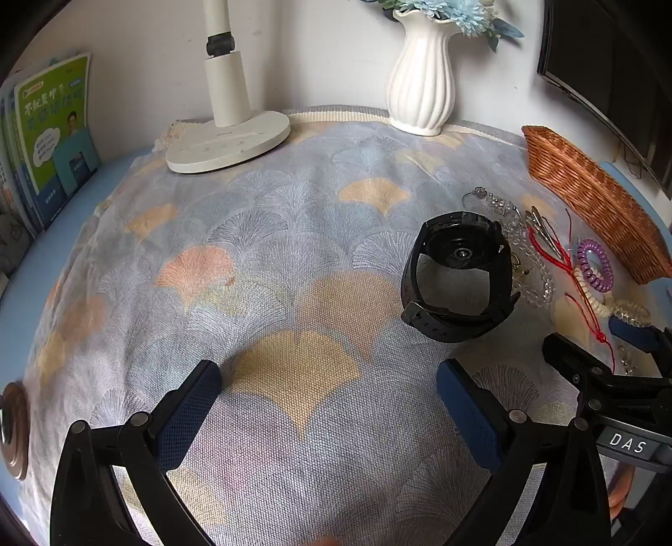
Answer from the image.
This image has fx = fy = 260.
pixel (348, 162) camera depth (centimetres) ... 22.5
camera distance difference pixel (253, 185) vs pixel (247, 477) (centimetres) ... 12.0
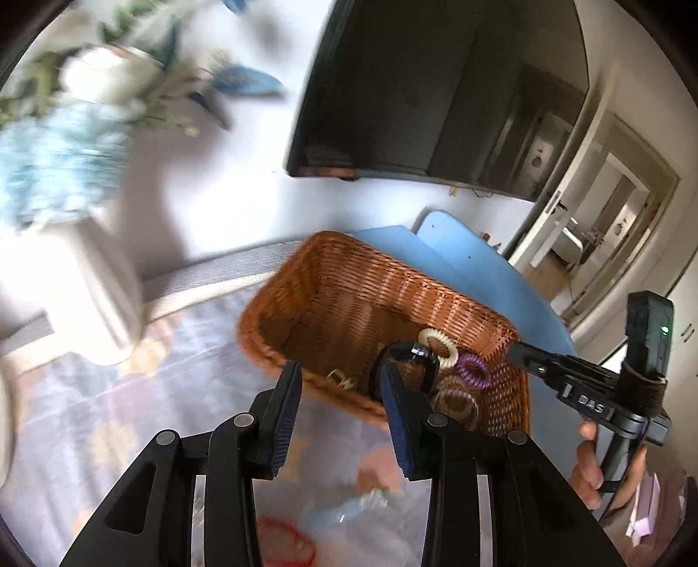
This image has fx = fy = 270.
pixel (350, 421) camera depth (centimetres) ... 23.2
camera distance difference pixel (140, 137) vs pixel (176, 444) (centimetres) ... 9.2
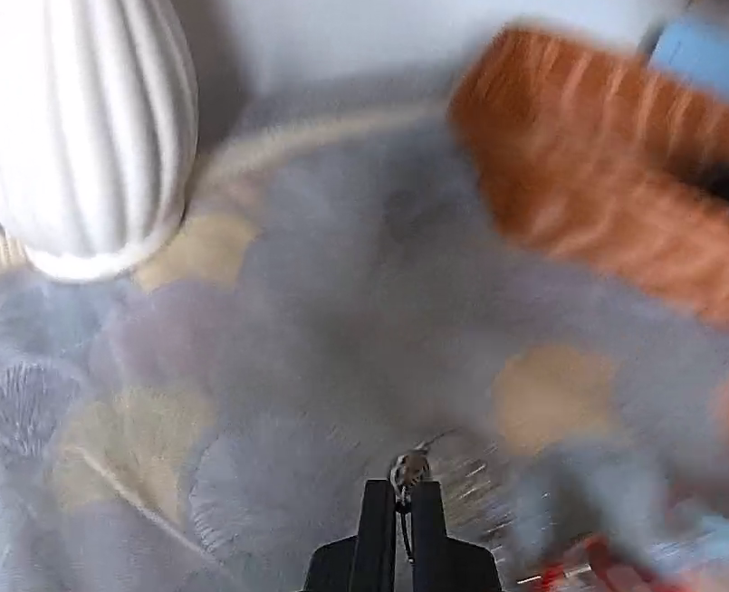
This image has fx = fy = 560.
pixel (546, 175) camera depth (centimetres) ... 19.0
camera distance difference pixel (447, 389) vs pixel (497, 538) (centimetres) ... 3.8
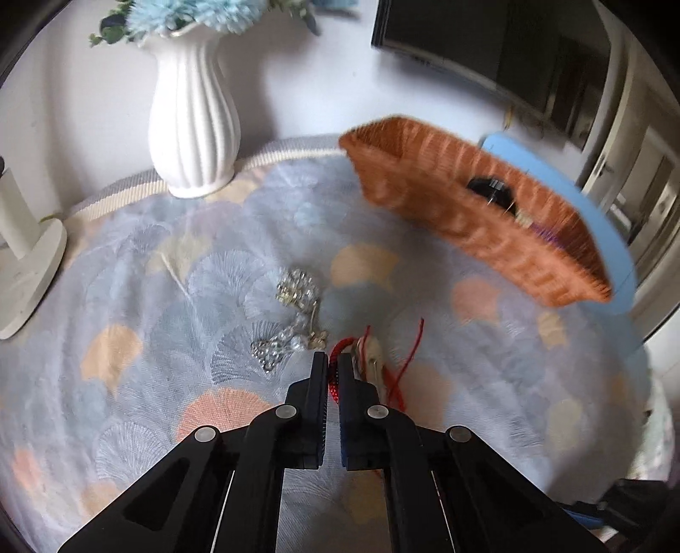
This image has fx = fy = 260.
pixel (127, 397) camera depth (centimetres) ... 11.0
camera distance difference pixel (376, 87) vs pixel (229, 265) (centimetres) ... 12.0
